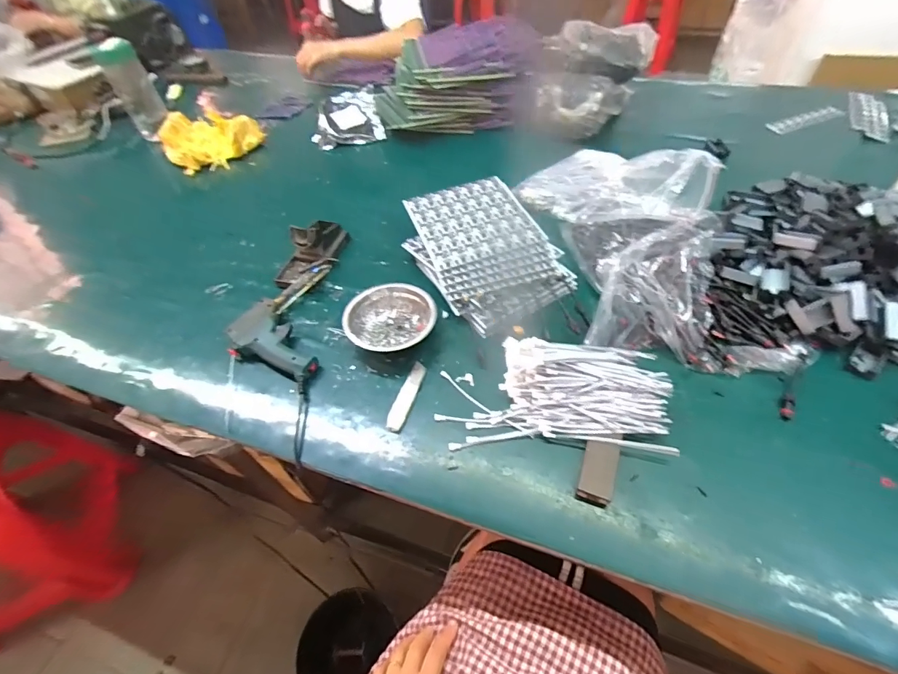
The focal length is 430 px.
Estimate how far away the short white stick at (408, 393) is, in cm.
55.9
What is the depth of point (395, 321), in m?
0.603
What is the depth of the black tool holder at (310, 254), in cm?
72.9
